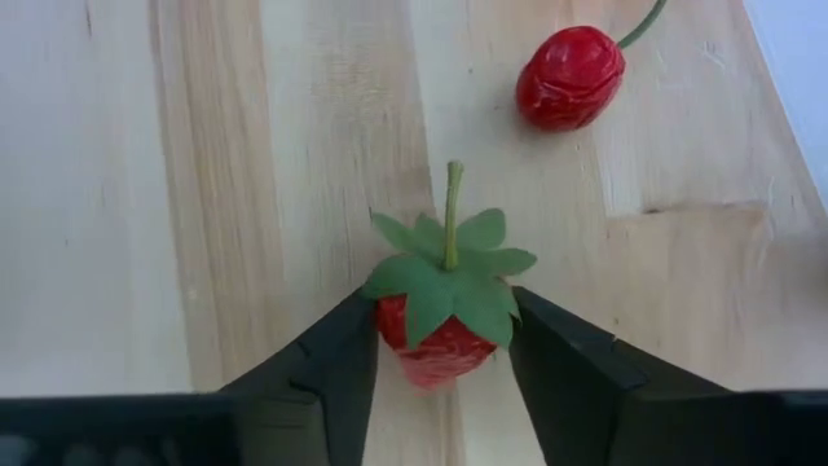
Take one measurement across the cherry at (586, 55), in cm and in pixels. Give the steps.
Real span ~ 1.9 cm
Edge pixels: (551, 36), (621, 75)
Apparent span = sqrt((621 - 551)**2 + (75 - 36)**2) = 80 px
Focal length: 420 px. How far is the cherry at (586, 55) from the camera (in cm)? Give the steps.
Distance = focal length * real span / apparent span = 420 * 1.9 / 80 = 10.0 cm
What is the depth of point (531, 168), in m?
0.120
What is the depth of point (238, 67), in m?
0.127
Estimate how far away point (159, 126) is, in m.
0.127
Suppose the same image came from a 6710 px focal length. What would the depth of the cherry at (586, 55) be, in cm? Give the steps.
Distance = focal length * real span / apparent span = 6710 * 1.9 / 80 = 159.4 cm
